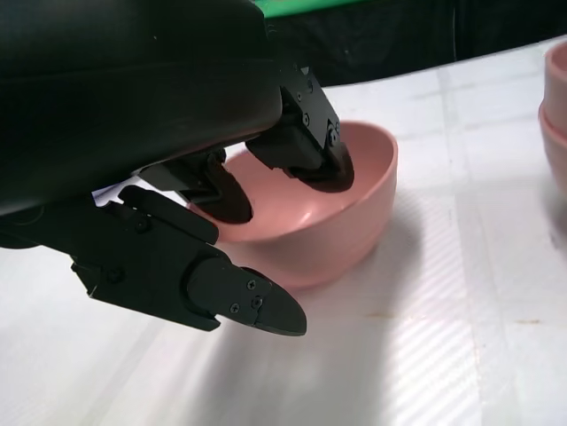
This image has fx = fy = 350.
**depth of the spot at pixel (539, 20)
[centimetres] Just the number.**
60.1

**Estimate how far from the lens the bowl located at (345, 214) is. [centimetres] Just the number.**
14.6

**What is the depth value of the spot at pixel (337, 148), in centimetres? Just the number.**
13.3

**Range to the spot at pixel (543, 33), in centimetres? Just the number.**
60.9

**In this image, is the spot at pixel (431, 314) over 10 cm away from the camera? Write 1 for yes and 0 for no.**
1

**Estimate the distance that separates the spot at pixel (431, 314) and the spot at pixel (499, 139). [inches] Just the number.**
6.5

